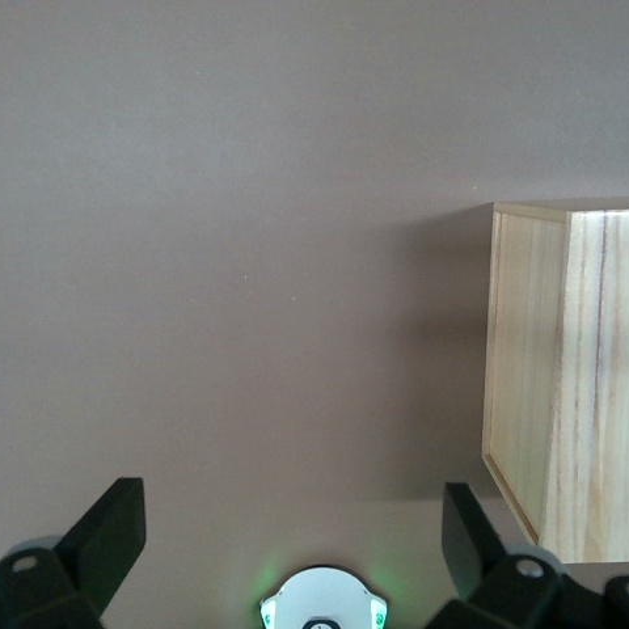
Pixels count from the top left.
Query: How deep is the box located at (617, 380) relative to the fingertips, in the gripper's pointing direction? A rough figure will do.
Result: about 28 centimeters
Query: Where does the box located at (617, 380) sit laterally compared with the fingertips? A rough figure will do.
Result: right 27 centimeters
